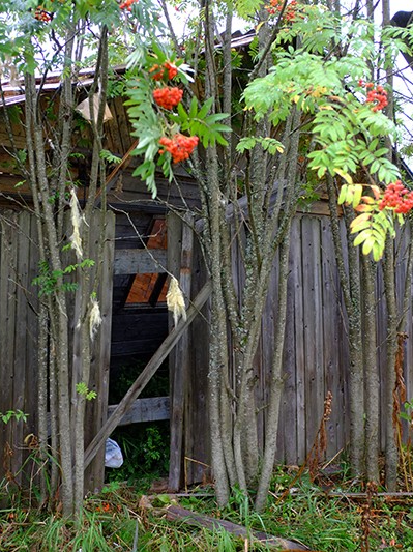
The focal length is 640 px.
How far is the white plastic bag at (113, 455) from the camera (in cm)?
407.0
